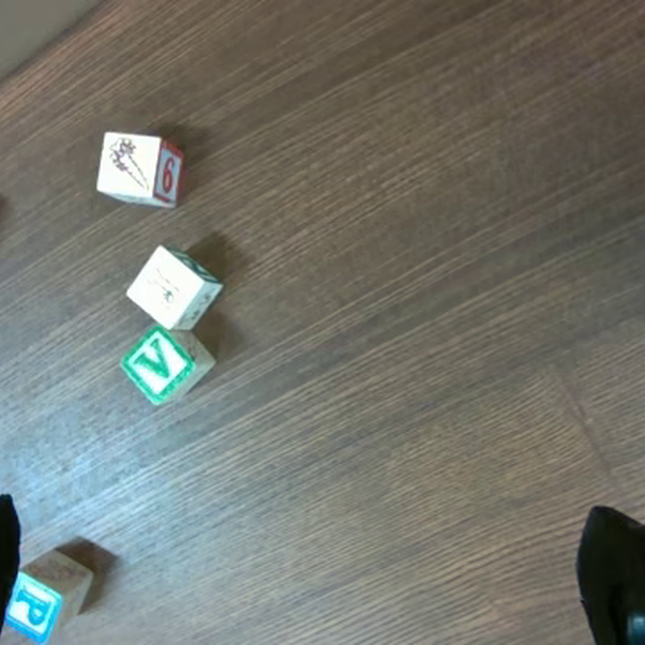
camera depth of the green-lettered cube at pixel (167, 361): 0.279 m
the green-lettered cube at pixel (167, 361) width, estimated: 0.035 m
the white cube at pixel (144, 160)_width: 0.039 m
camera depth of the white cube at pixel (144, 160): 0.280 m
